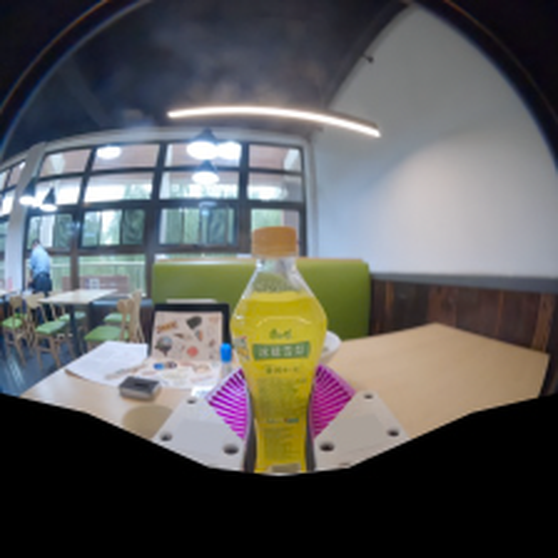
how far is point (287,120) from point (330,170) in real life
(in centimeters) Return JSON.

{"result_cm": 112}

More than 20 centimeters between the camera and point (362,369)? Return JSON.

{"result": true}

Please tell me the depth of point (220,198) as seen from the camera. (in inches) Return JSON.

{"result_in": 112}

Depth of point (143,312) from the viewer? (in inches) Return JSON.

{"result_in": 89}

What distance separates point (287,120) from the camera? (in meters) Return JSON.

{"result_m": 2.53}

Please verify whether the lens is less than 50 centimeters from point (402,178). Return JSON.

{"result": false}

